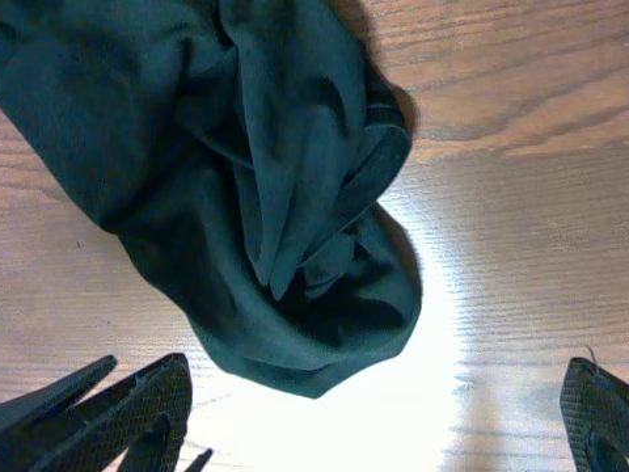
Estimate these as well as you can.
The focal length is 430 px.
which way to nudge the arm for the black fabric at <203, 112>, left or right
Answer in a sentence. I'm going with left.
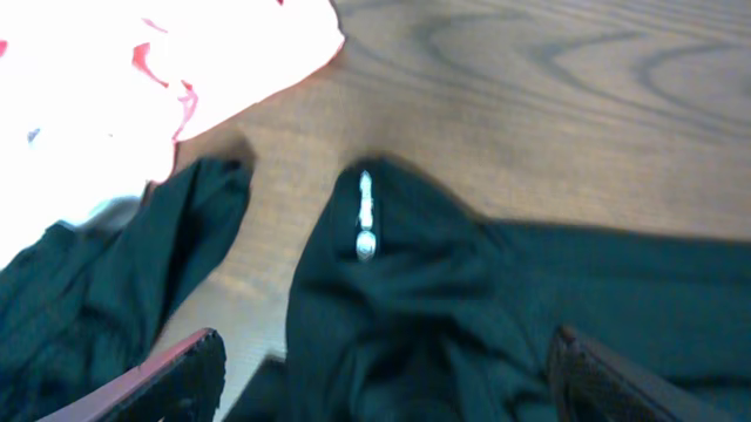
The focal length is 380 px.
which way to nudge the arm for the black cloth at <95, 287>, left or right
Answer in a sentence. I'm going with left.
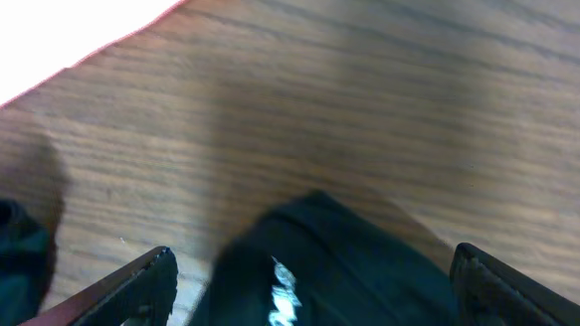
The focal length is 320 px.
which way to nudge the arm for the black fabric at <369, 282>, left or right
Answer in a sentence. I'm going with right.
